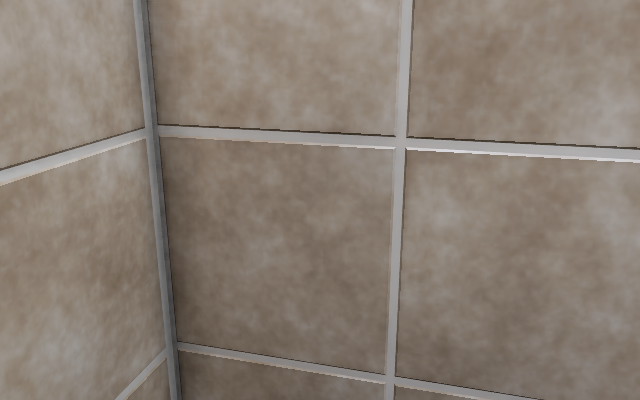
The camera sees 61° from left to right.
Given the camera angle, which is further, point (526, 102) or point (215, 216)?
point (215, 216)

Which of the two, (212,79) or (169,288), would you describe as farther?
(169,288)

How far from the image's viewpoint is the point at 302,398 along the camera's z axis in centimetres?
48.0

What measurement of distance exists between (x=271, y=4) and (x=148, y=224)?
0.200 metres

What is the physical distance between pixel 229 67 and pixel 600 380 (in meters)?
0.360

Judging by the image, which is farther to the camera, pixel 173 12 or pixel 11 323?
pixel 173 12

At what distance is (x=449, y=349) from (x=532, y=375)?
0.064 m

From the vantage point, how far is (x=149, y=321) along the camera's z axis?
46.0cm

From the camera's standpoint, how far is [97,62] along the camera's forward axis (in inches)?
14.59

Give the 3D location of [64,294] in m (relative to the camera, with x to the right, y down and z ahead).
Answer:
(-0.167, 0.062, 0.357)

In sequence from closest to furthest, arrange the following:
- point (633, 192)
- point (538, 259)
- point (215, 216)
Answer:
point (633, 192)
point (538, 259)
point (215, 216)

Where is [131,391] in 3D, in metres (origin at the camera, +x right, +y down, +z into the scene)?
(-0.153, 0.155, 0.444)

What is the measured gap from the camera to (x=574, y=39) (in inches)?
13.54

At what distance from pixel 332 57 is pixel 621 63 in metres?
0.186

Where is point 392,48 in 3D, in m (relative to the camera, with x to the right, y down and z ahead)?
(0.050, -0.104, 0.375)

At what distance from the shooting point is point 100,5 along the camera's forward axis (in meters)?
0.369

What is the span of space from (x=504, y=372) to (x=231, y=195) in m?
0.255

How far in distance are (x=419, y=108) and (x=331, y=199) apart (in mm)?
95

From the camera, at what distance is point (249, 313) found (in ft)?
1.540

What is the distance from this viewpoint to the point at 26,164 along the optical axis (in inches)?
12.57

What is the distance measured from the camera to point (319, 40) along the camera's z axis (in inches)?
15.21

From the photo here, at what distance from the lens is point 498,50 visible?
1.173 feet

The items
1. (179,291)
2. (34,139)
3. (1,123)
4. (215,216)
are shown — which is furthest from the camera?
(179,291)
